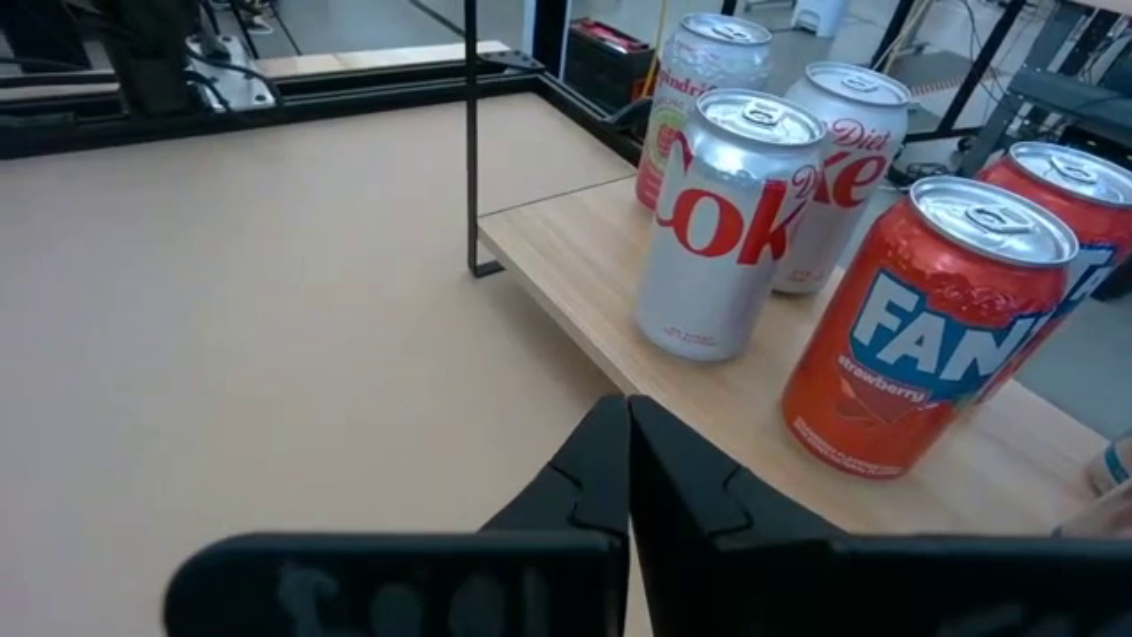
One person says the orange-red Fanta strawberry can at <952, 283> is left of the white can at <745, 160> in the camera view; another says right. Which word did the mistaken person use: left or right?
left
To set a cup down as far from the orange-red Fanta strawberry can at <952, 283> as possible, which side of the image should it go on, right or left?
left
If the two were slid sideways, each keeping its distance from the camera, until they overlapped in the picture, which of the silver-topped can at <717, 46> or the orange-red Fanta strawberry can at <952, 283> would be partly hidden?
the silver-topped can
